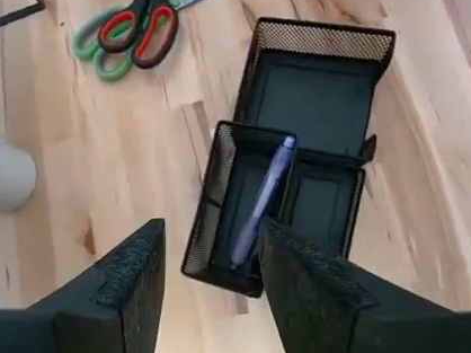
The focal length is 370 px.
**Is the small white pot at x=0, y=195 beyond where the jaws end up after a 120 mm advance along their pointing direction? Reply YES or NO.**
YES

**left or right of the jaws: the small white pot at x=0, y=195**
left

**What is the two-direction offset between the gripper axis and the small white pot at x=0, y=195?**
left 182 mm, down 82 mm

